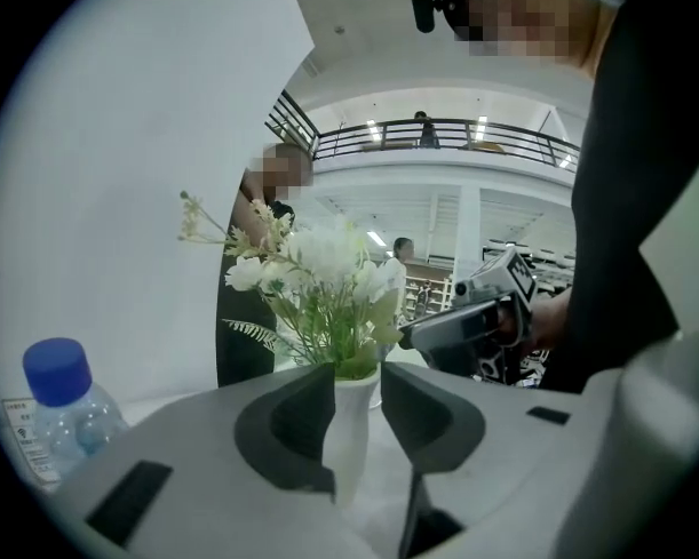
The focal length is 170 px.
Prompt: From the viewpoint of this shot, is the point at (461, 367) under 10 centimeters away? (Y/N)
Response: N

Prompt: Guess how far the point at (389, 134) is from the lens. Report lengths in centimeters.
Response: 252.5 centimeters

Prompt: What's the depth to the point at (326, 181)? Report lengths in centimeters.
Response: 279.3 centimeters

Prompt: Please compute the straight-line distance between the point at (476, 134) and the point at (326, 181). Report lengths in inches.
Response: 111.7 inches

